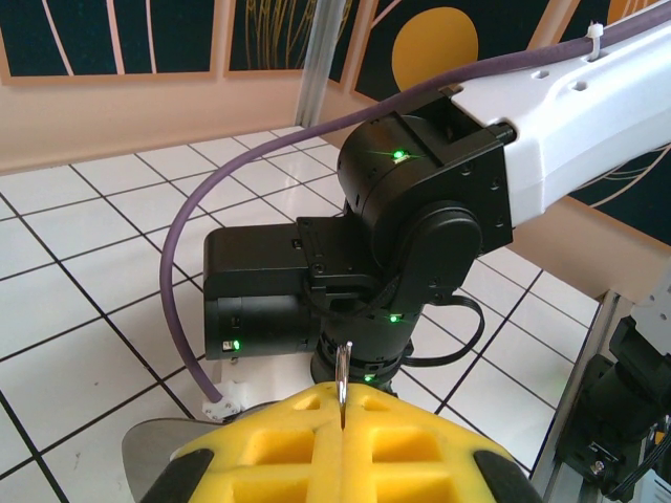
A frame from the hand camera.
lens-to-spot at pixel (76, 332) distance	392 mm
deeper of the spot at pixel (655, 372) and the spot at pixel (48, 434)	The spot at pixel (655, 372)
the spot at pixel (120, 200) z distance from camera	567 mm
the spot at pixel (575, 298) z distance from camera	664 mm
range to the spot at pixel (122, 97)	657 mm
sensor-to-spot at pixel (197, 144) distance	756 mm
